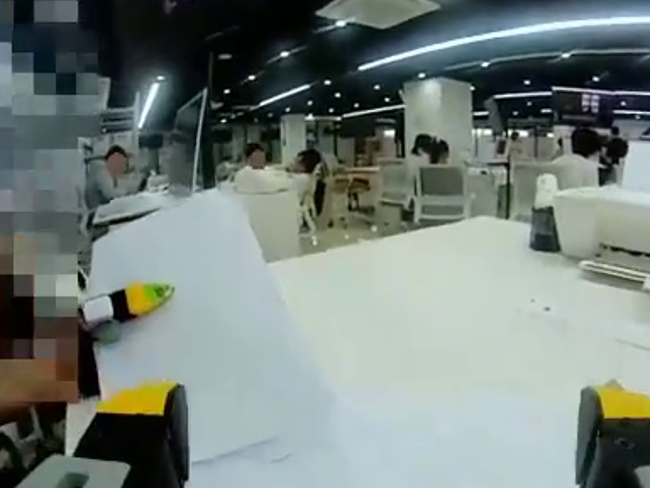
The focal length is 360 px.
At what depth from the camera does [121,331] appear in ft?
1.034

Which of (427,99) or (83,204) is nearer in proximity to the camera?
(83,204)

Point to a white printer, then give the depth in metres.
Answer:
(649, 236), 0.464 metres

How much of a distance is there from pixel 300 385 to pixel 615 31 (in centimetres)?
471.0

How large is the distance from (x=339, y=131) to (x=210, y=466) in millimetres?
5200

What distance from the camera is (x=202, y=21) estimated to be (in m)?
0.692

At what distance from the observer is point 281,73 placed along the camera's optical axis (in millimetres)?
4856

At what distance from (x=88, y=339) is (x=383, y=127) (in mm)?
5157

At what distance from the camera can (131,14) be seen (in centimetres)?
79.2

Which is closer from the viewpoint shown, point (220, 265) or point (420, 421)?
point (420, 421)

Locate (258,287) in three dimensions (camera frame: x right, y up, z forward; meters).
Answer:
(-0.065, -0.041, 0.339)

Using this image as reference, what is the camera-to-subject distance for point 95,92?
359.6 cm

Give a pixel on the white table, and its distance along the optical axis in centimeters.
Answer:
(517, 312), 43.8 centimeters

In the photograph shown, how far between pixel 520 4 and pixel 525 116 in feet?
7.420

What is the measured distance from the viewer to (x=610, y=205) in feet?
1.658

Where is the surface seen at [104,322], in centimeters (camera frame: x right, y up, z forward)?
(-22.5, -7.9, 30.3)

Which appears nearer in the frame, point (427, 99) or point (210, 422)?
point (210, 422)

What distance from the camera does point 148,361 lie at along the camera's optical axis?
0.297 metres

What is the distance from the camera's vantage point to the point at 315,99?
16.426 ft
